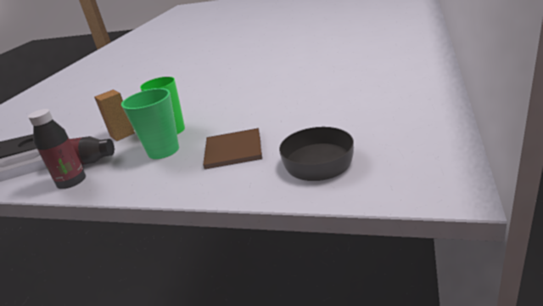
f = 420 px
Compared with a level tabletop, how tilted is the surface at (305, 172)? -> 81 degrees
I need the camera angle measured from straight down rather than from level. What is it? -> 60 degrees
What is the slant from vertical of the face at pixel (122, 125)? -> 0 degrees
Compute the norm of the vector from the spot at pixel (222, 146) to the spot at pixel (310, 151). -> 146 mm
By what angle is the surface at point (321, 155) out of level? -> 0 degrees
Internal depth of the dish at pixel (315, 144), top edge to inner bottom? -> 27 mm
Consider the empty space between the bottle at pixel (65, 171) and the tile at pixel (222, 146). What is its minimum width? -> 201 mm
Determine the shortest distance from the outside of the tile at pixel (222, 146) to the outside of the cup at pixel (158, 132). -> 49 mm
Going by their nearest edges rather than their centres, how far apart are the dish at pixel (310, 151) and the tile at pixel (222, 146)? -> 37 mm
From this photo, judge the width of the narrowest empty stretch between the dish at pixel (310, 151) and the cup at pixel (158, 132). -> 193 mm
